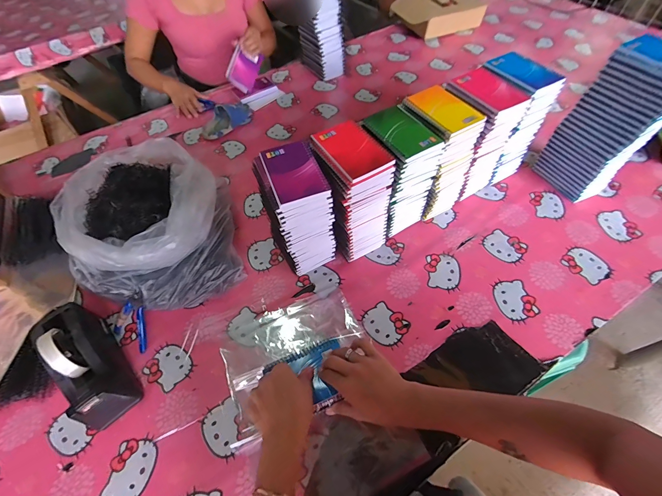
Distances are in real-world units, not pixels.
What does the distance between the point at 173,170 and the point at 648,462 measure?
82.5cm

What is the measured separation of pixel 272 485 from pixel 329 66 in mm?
1141

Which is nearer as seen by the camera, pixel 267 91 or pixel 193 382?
pixel 193 382

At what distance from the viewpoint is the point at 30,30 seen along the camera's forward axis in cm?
161.0

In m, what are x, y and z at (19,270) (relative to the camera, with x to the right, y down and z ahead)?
(-0.734, 0.052, 0.724)

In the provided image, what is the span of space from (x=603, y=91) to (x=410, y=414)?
716 millimetres

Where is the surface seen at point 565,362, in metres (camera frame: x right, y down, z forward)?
(0.647, 0.316, 0.846)

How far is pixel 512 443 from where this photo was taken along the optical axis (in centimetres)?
36.3

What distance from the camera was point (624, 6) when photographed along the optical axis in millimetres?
1349

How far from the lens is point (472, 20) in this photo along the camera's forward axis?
4.088 ft

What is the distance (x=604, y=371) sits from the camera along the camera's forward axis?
4.656 ft

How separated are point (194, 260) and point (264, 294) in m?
0.15

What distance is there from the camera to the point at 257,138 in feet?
3.10

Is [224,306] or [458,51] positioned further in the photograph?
[458,51]

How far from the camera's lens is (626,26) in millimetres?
1217

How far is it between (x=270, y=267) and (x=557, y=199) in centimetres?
70.9

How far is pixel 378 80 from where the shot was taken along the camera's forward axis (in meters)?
1.09

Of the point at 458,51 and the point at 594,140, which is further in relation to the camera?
the point at 458,51

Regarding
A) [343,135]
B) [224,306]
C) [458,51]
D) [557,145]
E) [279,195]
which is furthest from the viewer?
[458,51]

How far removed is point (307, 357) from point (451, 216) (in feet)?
1.55

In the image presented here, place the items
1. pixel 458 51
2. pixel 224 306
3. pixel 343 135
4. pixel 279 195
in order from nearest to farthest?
pixel 279 195 → pixel 343 135 → pixel 224 306 → pixel 458 51

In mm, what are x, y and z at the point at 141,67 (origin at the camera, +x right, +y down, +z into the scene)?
(-668, -635, 1081)

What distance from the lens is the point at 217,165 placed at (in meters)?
0.89
